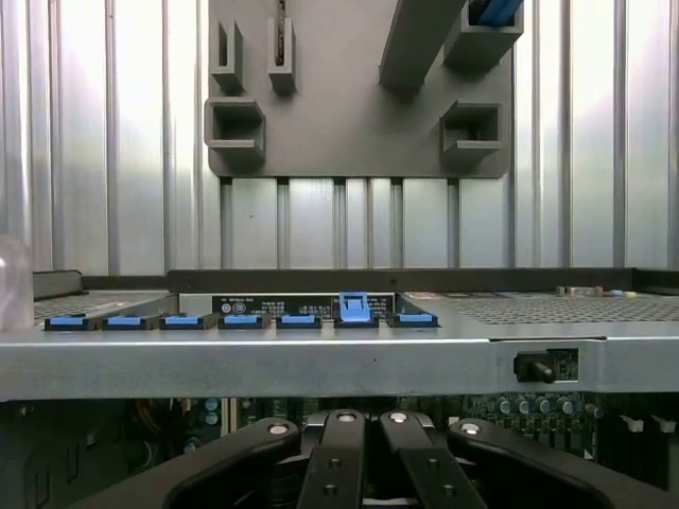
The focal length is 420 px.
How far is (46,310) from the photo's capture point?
197 millimetres

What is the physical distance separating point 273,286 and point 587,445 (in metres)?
0.23

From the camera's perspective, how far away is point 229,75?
10.45 inches

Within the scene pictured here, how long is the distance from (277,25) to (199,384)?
0.753 ft

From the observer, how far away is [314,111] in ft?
0.94

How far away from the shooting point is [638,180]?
29.3cm

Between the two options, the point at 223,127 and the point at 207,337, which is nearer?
the point at 207,337

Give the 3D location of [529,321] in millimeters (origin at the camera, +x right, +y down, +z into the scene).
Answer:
(72, 24, 157)

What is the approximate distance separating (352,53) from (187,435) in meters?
0.28

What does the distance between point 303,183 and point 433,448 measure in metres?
0.23

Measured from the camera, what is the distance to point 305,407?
272mm

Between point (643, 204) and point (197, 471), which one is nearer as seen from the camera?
point (197, 471)

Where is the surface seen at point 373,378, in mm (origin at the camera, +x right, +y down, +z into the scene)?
(11, 35, 124)

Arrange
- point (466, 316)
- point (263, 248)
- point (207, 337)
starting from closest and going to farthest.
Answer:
point (207, 337)
point (466, 316)
point (263, 248)

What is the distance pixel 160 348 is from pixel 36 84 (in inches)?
10.70

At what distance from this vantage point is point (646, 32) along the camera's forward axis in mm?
294

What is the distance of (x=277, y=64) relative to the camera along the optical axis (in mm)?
266

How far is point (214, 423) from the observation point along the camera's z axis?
0.27m

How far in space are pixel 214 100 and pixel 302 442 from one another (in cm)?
21.1

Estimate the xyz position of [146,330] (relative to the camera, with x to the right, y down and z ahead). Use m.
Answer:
(-0.067, 0.025, 0.144)

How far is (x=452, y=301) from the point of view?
224 mm

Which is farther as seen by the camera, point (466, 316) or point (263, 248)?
point (263, 248)

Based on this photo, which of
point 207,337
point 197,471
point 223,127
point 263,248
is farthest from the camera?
point 263,248
